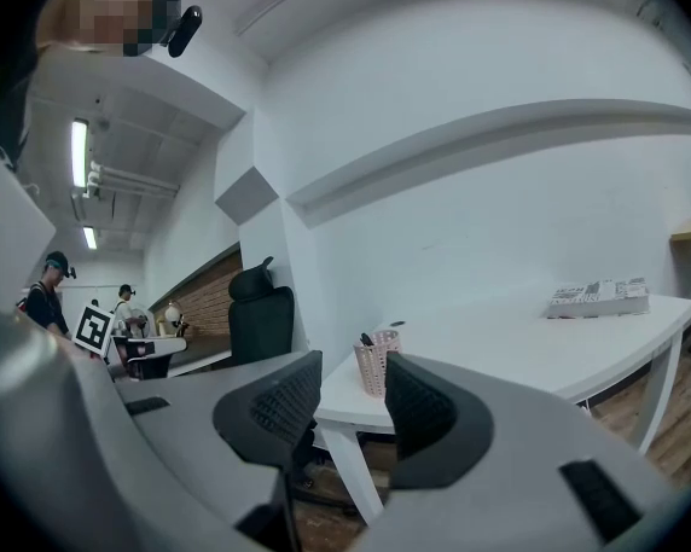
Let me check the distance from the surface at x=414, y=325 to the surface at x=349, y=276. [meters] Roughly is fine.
About 0.41 meters.
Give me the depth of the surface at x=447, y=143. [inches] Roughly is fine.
It's 25 inches away.
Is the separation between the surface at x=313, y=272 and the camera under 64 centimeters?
no
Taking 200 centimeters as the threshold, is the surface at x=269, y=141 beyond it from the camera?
no
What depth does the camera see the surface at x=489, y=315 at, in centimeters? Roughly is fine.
It's roughly 49 centimeters from the lens.
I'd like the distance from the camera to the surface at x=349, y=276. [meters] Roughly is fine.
That's 0.92 meters.
